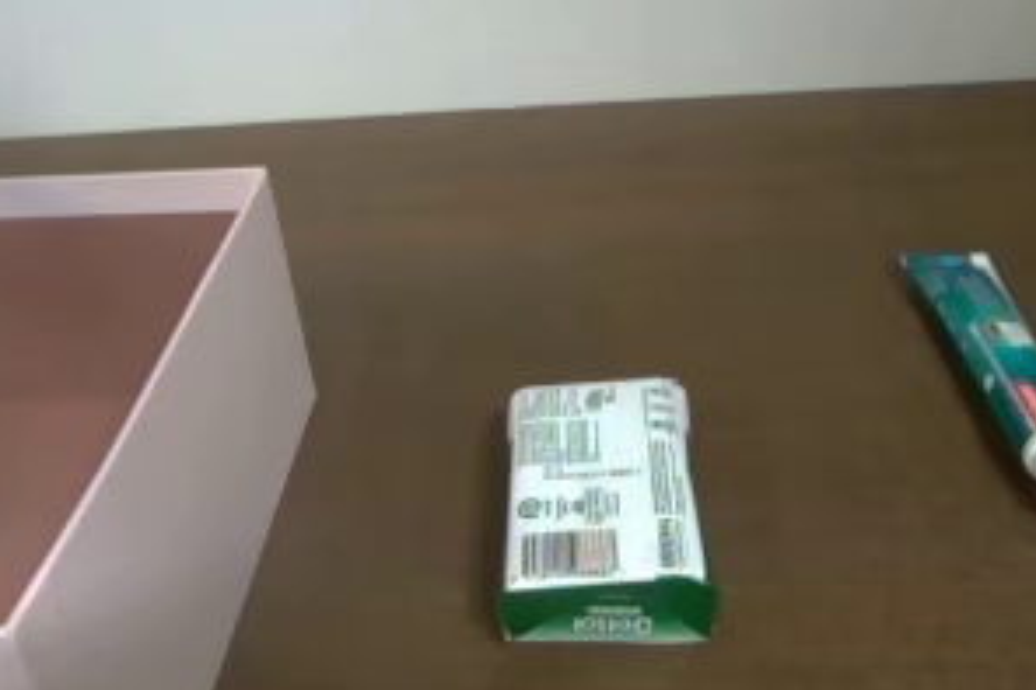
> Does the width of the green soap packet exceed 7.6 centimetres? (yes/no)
no
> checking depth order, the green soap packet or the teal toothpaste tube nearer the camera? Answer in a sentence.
The green soap packet is nearer.
